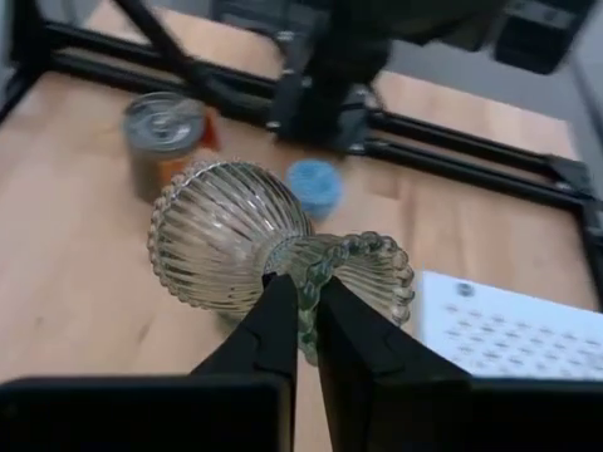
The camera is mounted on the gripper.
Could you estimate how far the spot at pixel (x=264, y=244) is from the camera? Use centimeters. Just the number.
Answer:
14.2
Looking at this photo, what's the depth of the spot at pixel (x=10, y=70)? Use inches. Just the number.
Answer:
18.4
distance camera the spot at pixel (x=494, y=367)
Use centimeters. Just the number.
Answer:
24.6
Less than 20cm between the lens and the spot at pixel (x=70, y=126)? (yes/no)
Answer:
No
